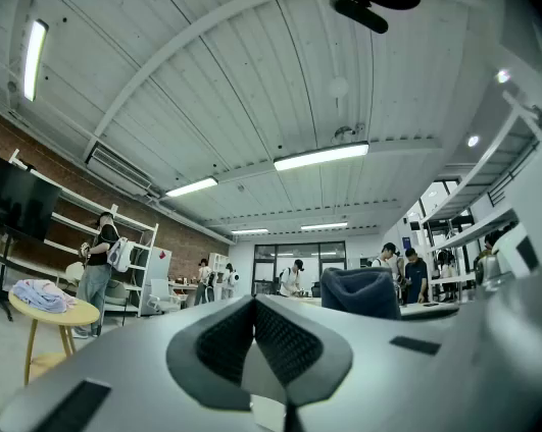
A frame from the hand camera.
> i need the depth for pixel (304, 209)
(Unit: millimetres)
4176
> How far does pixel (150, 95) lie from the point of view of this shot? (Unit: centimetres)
126.7
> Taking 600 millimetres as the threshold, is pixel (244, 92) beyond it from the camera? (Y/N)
Y
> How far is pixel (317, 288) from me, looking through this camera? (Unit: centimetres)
453.2
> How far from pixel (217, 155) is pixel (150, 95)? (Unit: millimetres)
1347
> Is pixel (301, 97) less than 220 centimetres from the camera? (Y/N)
Y
